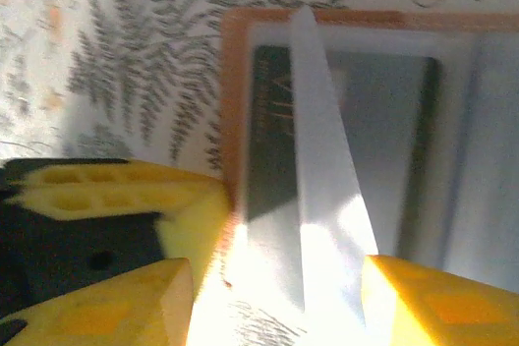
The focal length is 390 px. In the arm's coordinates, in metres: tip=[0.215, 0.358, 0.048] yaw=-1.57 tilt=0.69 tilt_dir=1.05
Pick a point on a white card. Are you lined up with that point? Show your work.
White card: at (324, 190)
Spot straight below the gripper: (331, 237)
Offset right in the image ≈ -0.002 m
Offset up in the image ≈ 0.015 m
Image right, in the arm's axes = (cos(yaw), sin(yaw)) = (cos(-1.57), sin(-1.57)) = (0.001, -1.000)
Image up, in the arm's axes = (-sin(yaw), cos(yaw)) = (1.000, 0.001)
Move = offset right × image right + offset up × image up = -0.002 × (0.001, -1.000) + 0.015 × (1.000, 0.001) = (0.015, 0.002) m
Target = tip + move = (0.215, 0.358) + (0.015, 0.002) = (0.230, 0.360) m
Distance to move = √(0.015² + 0.002²) = 0.015 m
Lined up (within 0.02 m)? 0.015 < 0.02, so yes
